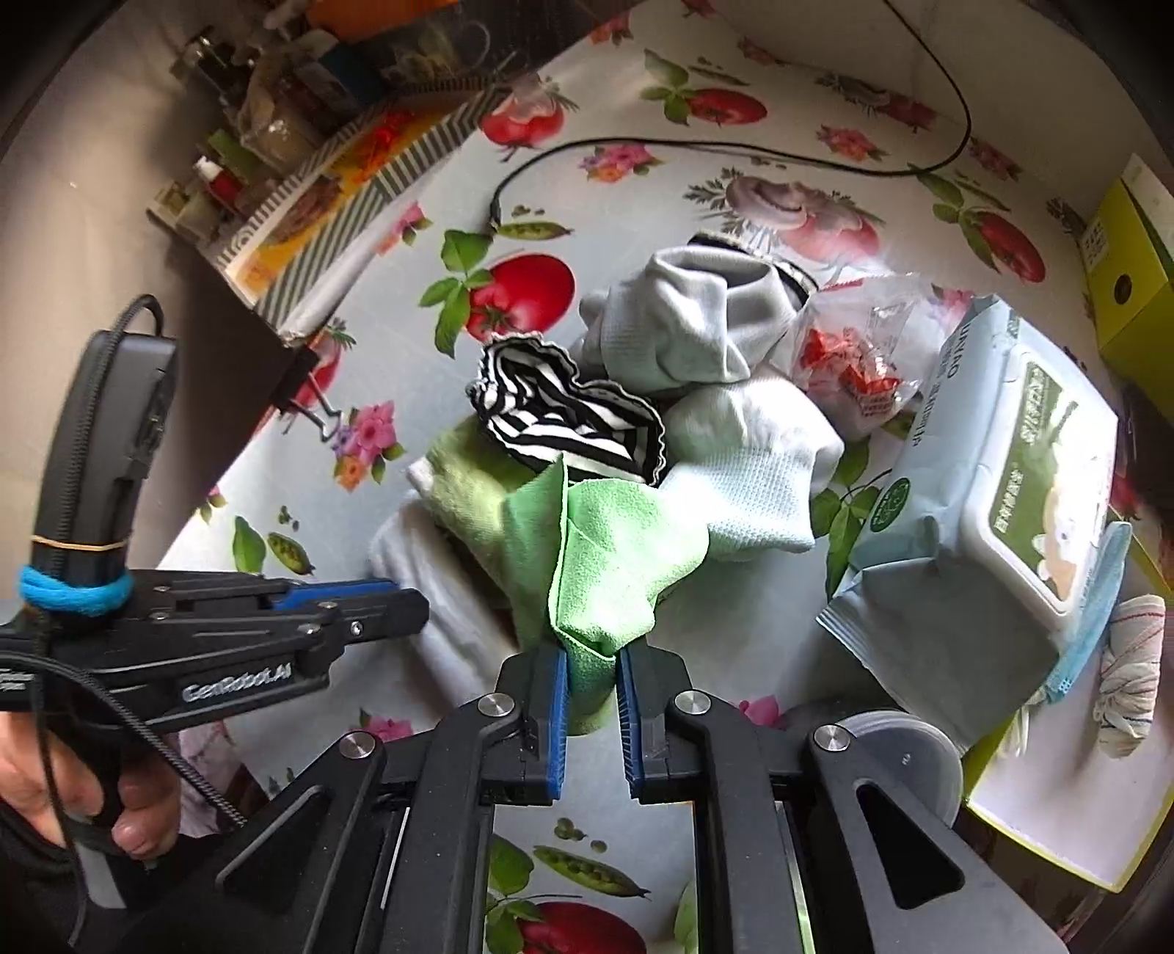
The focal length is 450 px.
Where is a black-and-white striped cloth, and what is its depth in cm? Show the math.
Location: (573, 426)
Edge pixels: (480, 367), (660, 479)
Size in the image = sqrt((660 - 480)^2 + (479 - 367)^2) = 212 px
Physical size ≈ 8.5 cm
Distance = focal length * physical size / size in the image = 450 * 8.5 / 212 = 18.0 cm
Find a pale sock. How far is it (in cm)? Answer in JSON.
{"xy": [756, 456], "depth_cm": 15.1}
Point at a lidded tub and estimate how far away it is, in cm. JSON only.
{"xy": [903, 749], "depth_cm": 9.3}
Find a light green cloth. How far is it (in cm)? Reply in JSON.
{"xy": [617, 558], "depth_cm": 11.9}
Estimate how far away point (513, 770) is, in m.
0.07
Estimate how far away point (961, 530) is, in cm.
10.1
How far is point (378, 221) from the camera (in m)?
0.31
